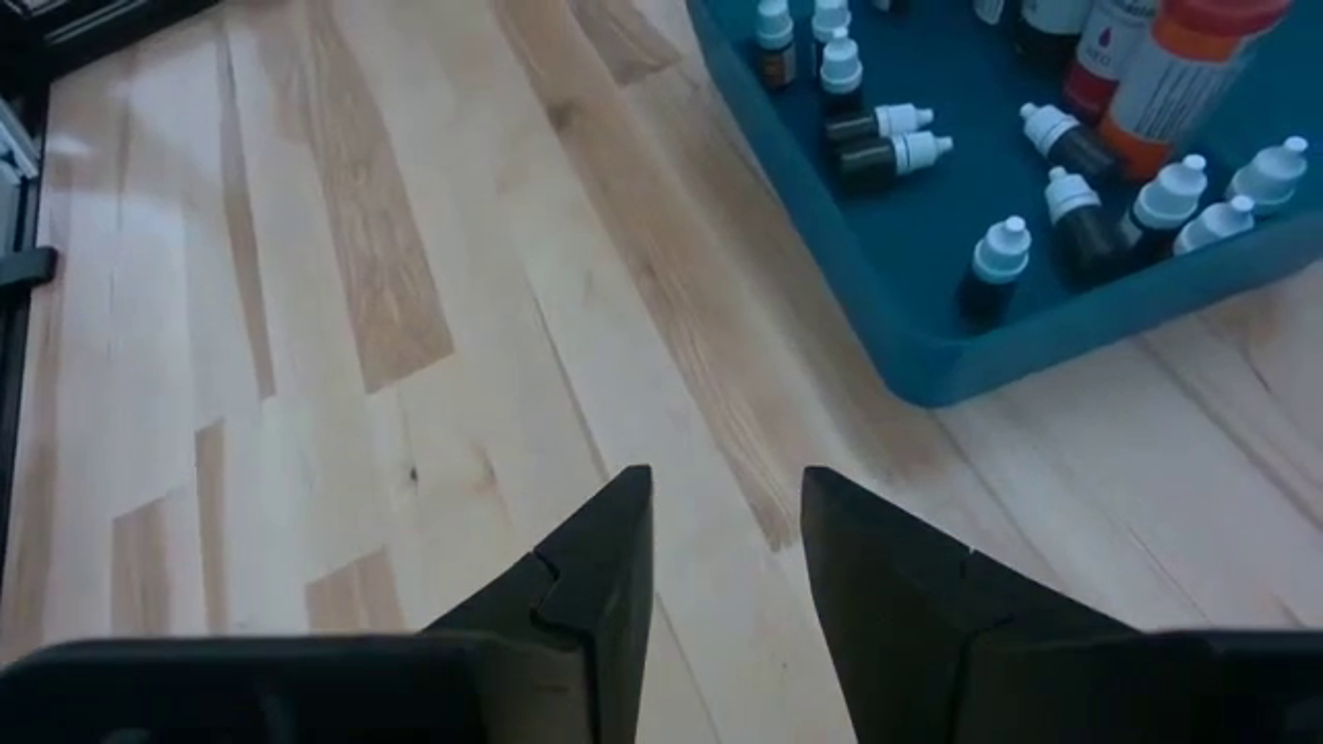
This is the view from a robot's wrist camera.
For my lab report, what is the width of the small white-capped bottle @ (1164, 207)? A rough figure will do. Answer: 2 centimeters
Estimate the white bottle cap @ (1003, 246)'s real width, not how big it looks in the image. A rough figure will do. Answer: 2 centimeters
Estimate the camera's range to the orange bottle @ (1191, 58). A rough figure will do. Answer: 23 centimeters
